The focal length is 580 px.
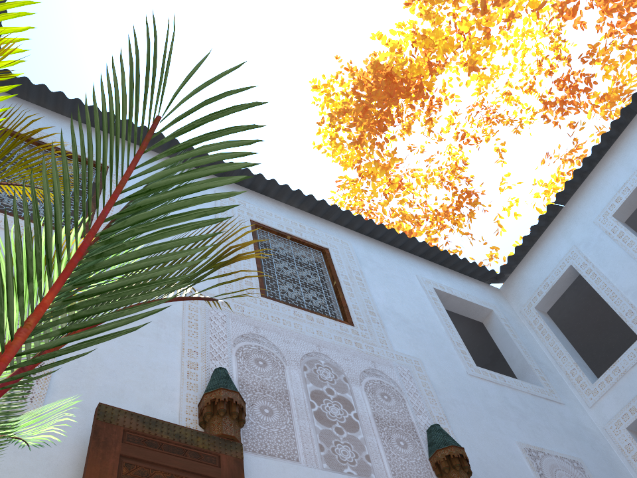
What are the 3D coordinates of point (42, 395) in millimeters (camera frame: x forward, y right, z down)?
(2061, -1015, 568)

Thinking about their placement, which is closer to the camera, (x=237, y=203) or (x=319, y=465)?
(x=319, y=465)

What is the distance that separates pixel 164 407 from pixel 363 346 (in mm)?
1463

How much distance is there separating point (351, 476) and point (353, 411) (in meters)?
0.44

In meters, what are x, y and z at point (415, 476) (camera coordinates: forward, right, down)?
(2.65, 0.46, 1.13)

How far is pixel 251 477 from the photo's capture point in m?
2.16

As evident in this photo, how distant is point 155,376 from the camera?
2429mm

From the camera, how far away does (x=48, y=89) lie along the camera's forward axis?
408 centimetres

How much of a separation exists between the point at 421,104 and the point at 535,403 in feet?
21.7

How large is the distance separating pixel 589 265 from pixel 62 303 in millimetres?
4661

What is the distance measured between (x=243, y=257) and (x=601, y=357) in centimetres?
615

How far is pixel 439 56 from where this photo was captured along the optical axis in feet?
28.3

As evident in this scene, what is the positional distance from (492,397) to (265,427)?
1.86 m

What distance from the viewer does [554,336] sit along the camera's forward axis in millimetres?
4754

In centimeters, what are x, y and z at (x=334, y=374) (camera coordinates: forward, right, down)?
(306, 9, 72)

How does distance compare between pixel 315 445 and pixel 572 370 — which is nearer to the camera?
pixel 315 445

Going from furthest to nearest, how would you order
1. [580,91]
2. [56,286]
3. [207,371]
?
[580,91], [207,371], [56,286]

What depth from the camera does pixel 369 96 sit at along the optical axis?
28.6 feet

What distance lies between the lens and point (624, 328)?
20.1 ft

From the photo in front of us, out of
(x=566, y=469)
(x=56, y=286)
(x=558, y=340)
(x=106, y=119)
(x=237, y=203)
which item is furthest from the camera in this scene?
(x=558, y=340)

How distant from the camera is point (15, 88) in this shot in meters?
4.08

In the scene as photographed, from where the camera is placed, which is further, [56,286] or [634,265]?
[634,265]

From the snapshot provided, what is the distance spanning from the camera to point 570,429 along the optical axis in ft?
12.6
